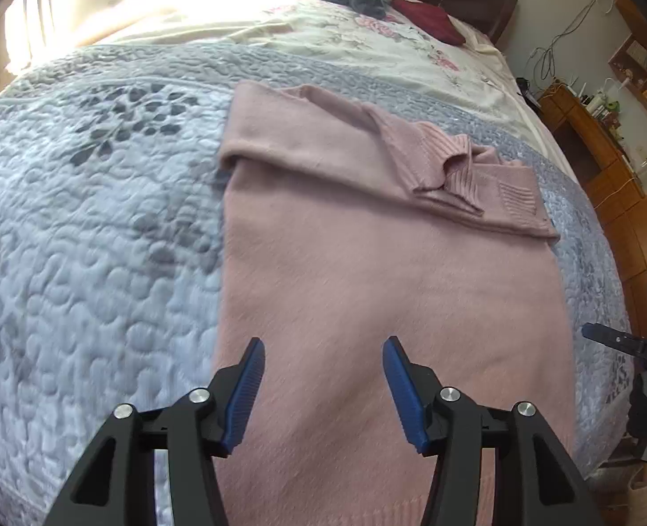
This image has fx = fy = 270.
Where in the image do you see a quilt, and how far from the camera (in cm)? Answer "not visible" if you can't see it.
<101, 235>, 16.3cm
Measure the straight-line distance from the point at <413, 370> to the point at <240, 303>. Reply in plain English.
The distance is about 12.0cm.
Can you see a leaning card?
no
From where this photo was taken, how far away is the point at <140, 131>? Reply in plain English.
Somewhere near 22.3cm.
